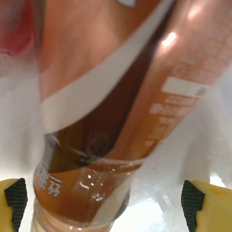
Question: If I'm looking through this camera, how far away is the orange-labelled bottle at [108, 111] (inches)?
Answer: 2.3 in

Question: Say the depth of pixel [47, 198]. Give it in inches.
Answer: 2.8 in

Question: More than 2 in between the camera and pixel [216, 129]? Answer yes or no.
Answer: Yes

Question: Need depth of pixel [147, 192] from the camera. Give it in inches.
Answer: 4.0 in

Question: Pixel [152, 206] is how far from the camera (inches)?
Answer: 4.1 in

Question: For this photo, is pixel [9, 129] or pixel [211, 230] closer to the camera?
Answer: Pixel [211, 230]

